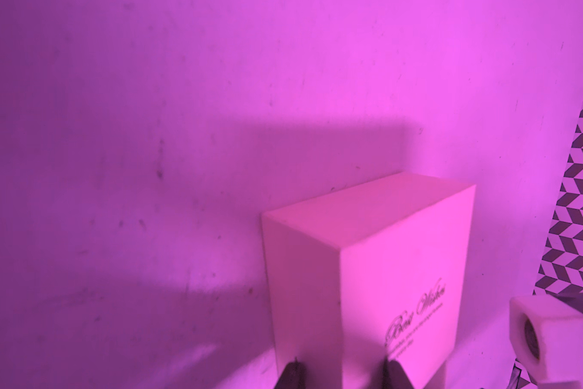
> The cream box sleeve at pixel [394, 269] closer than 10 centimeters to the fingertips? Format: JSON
{"estimate": true}
